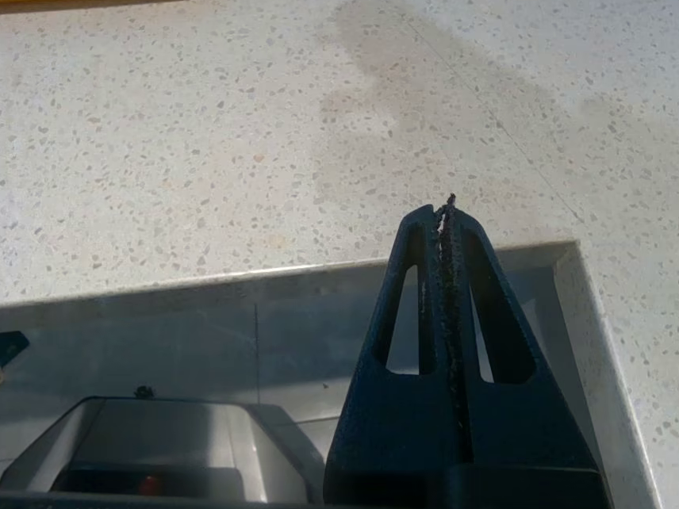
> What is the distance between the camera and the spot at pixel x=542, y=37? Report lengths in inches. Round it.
11 in.
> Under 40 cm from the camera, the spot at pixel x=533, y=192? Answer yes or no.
Yes.
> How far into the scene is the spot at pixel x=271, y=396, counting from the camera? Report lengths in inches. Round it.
39 in.
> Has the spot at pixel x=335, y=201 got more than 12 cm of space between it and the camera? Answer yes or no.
Yes.
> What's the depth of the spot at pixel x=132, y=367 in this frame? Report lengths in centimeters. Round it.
102 cm.
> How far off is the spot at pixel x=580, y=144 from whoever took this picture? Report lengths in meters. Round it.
0.25 m.
